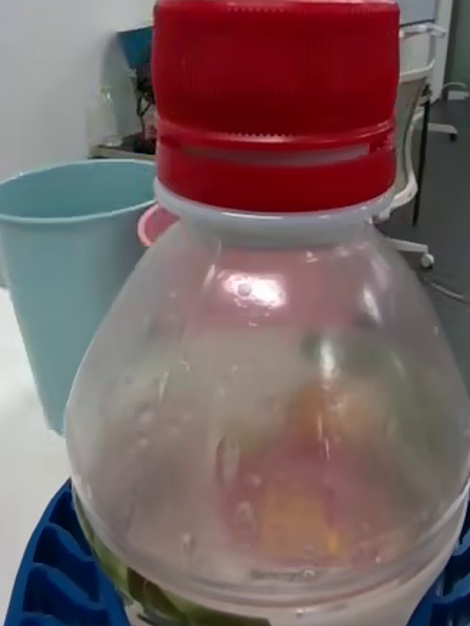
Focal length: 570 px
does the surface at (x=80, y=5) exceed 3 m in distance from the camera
No.
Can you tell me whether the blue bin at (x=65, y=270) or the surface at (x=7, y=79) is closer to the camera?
The blue bin at (x=65, y=270).
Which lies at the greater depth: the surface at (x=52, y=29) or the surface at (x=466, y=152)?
The surface at (x=466, y=152).
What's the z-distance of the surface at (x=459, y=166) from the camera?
4.01 m.
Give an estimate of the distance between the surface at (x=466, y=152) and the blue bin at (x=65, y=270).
4.53 m.
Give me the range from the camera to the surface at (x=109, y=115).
2.01 m.
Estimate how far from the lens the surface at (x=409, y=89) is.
2.08 m.
